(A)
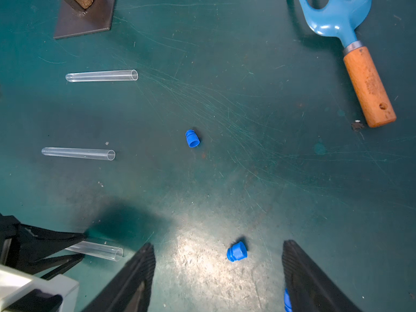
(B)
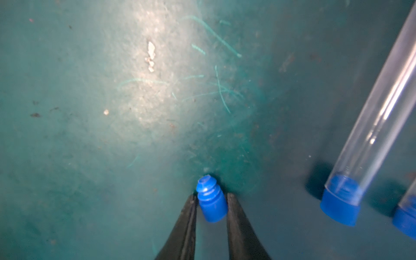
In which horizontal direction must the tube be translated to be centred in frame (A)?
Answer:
right
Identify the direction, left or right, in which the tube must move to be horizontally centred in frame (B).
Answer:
left
